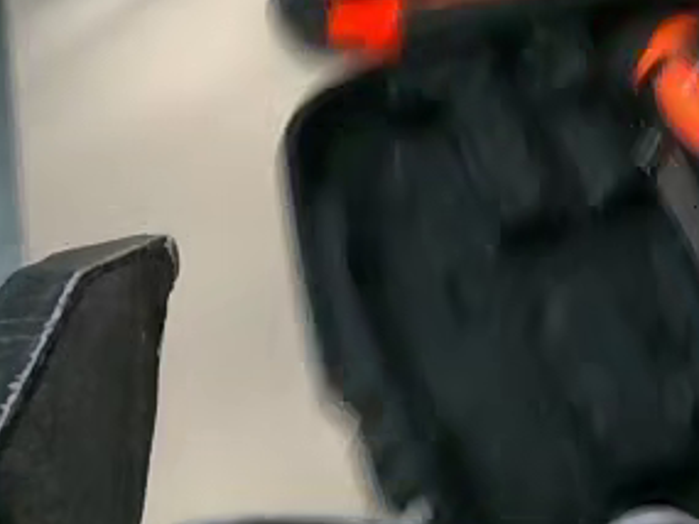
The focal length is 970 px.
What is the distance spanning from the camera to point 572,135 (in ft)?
0.869

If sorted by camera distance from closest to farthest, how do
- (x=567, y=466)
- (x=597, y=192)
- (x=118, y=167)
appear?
(x=567, y=466), (x=597, y=192), (x=118, y=167)

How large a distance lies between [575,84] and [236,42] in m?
0.126

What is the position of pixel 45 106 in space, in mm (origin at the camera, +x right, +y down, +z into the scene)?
(-106, -54, 343)

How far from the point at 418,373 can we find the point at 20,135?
17.9 centimetres

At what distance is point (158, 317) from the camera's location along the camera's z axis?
3.96 inches

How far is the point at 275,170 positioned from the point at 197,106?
4.4cm

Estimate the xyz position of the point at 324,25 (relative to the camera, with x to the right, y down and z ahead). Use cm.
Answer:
(-0.8, -7.7, 31.7)

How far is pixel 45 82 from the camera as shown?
13.77 inches

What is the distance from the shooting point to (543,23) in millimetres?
282

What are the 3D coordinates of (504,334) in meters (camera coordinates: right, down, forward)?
(0.038, 0.018, 0.238)

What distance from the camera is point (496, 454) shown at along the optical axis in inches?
8.59

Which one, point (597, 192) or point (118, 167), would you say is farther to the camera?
point (118, 167)

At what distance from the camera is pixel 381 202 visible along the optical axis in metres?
0.270

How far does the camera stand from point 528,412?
223 millimetres

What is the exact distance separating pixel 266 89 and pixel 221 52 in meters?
0.027

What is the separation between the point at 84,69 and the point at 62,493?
0.301 meters

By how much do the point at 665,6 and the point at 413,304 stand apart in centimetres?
12.1

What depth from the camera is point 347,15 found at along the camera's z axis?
0.314 metres

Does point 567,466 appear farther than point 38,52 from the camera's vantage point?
No

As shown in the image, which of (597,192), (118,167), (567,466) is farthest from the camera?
(118,167)

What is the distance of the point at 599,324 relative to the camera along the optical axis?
0.750ft
